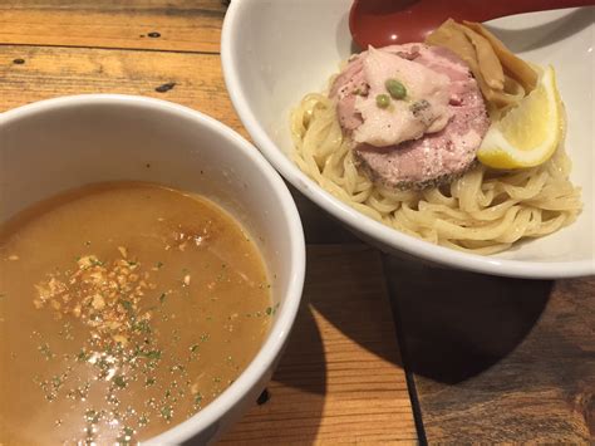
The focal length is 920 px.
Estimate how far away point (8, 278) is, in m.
0.42
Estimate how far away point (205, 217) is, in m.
0.45
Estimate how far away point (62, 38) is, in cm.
57.2
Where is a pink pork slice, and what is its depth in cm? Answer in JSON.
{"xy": [431, 146], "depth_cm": 48.6}
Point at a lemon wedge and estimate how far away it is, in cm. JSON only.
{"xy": [526, 130], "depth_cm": 49.5}
